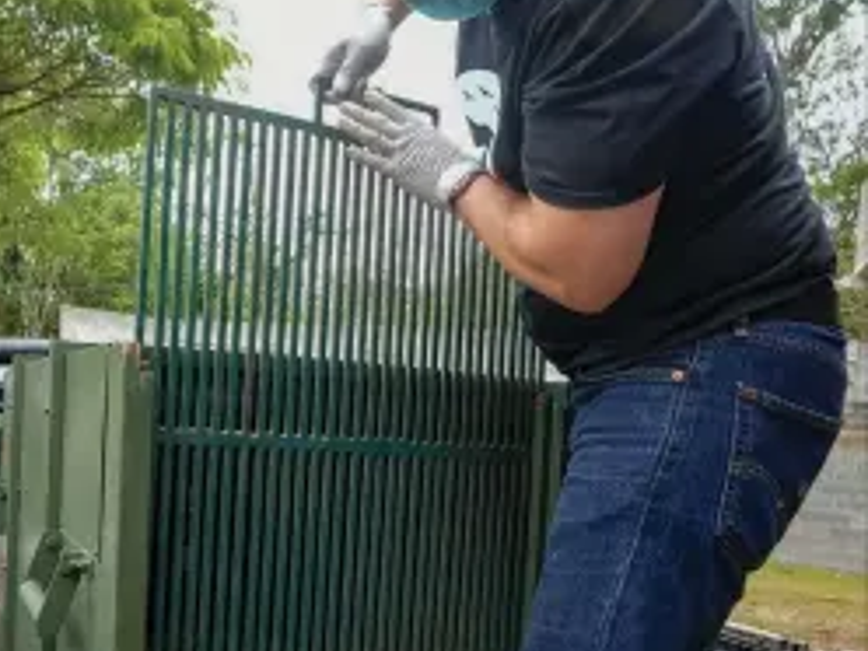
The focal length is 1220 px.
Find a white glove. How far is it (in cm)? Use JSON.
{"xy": [407, 148], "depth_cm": 137.5}
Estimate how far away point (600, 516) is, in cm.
133.0
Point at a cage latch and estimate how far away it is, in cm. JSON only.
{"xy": [54, 582], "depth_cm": 146.8}
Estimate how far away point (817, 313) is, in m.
1.365
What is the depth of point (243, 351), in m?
1.365
